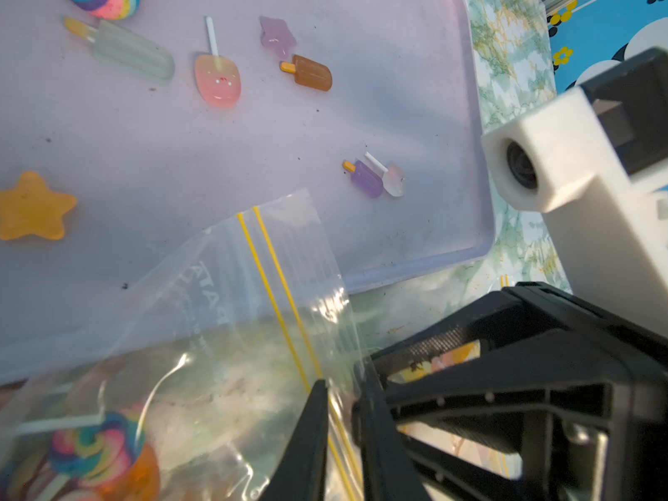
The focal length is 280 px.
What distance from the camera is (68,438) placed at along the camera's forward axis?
0.096 meters

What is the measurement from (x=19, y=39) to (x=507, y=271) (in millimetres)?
402

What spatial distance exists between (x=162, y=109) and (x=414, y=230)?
0.179 meters

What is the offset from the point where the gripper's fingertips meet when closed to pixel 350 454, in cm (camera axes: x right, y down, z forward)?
(0.2, -0.3, -3.3)

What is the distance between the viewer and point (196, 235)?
13.1 centimetres

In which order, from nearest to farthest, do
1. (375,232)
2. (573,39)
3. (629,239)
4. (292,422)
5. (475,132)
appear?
(629,239), (292,422), (375,232), (475,132), (573,39)

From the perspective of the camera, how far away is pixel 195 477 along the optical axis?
0.131 m

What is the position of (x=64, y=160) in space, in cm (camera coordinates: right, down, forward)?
(-10.1, -3.2, 10.6)

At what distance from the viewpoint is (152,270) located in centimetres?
12.1

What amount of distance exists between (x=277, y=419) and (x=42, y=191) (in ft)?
0.457

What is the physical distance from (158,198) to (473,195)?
10.80 inches

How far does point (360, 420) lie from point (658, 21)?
0.769m

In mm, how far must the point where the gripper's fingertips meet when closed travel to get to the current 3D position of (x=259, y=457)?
82

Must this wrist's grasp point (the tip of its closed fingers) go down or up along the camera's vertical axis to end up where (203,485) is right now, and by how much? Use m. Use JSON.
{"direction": "down", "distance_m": 0.053}

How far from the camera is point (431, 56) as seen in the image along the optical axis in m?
0.256

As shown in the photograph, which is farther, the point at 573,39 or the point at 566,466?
the point at 573,39

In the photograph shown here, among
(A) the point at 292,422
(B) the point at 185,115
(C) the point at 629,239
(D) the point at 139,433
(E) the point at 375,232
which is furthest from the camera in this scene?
(E) the point at 375,232

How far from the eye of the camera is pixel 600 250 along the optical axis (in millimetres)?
96

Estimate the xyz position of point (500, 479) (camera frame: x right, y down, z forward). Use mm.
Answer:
(59, 76, 102)

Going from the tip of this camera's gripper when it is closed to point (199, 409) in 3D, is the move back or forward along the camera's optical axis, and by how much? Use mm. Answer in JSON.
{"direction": "forward", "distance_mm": 37}

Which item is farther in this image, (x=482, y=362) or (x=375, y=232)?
(x=375, y=232)

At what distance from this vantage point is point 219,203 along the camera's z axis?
5.40 inches

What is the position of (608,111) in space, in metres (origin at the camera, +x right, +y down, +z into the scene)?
(0.079, -0.038, 0.077)

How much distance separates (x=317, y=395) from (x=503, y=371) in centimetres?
6.0

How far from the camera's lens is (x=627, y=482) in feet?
0.254

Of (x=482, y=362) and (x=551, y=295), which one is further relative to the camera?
(x=551, y=295)

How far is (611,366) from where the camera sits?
0.258 feet
